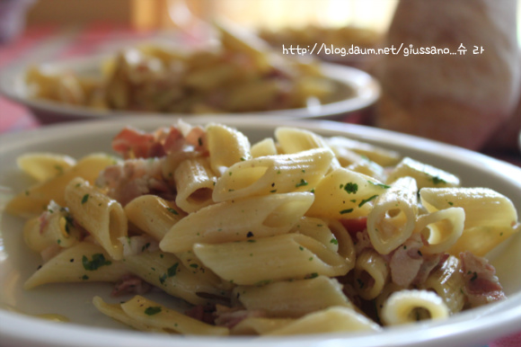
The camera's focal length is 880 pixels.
What's the 3D distance the penne pasta seen at (258, 217) to the blurred pasta seen at (192, 79)? Answer: about 258 mm
If you measured the longest edge of the blurred pasta seen at (192, 79) and of the penne pasta seen at (258, 217), which would be greater? Answer: the blurred pasta
What's the distance to the penne pasta seen at (258, 217) from the camera position? Answer: about 280 mm
